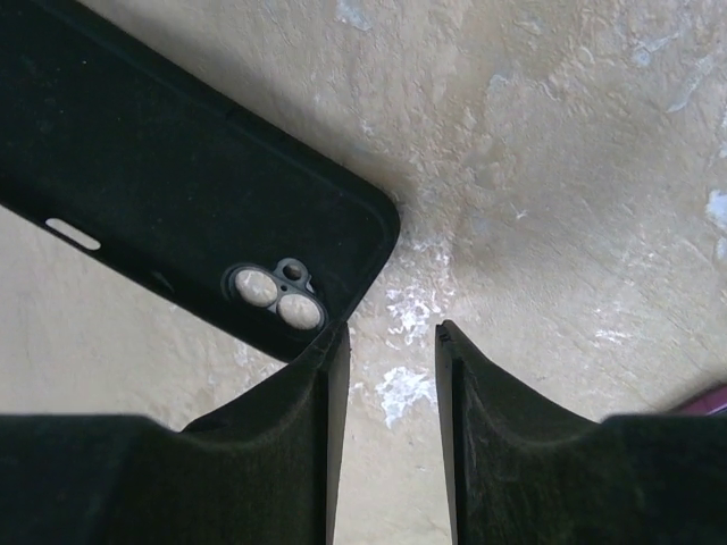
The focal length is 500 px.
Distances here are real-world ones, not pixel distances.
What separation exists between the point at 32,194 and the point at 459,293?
0.502ft

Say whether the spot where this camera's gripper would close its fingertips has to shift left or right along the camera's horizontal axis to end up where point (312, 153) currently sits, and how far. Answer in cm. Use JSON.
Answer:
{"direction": "left", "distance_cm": 2.4}

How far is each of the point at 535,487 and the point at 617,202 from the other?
113 millimetres

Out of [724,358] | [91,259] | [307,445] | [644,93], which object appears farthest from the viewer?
[91,259]

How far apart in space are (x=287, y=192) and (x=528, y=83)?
0.077m

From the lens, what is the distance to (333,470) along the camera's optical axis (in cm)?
10.9

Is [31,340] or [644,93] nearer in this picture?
[644,93]

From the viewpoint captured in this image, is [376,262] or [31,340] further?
[31,340]

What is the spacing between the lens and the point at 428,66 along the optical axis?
0.133m

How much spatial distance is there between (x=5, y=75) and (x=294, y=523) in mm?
165

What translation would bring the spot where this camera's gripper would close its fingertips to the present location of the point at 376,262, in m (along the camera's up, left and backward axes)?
(0.021, 0.004, -0.011)

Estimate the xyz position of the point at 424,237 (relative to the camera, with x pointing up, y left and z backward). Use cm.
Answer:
(1.1, -2.0, -15.8)

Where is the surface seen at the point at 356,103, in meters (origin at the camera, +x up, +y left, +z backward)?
(0.048, 0.002, -0.143)

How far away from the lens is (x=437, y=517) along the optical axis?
0.225m

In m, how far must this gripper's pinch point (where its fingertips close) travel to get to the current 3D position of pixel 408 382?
0.048

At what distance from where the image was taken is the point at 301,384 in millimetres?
95

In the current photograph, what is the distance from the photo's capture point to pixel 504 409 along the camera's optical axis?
0.080 metres

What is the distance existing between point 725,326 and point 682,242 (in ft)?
0.114

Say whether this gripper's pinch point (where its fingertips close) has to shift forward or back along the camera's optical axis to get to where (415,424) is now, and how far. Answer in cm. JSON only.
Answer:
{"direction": "forward", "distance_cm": 5.0}

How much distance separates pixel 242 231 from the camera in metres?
0.168

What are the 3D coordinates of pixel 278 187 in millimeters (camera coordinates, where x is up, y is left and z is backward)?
(26, 26, -156)

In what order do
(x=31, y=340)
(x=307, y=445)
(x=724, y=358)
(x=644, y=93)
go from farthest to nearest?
1. (x=31, y=340)
2. (x=724, y=358)
3. (x=644, y=93)
4. (x=307, y=445)

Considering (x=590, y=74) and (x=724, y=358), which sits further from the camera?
(x=724, y=358)

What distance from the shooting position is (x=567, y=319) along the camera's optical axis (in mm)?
160

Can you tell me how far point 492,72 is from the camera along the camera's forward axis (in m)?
0.130

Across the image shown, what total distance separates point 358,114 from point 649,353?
0.403 feet

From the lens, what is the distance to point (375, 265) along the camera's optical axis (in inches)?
6.34
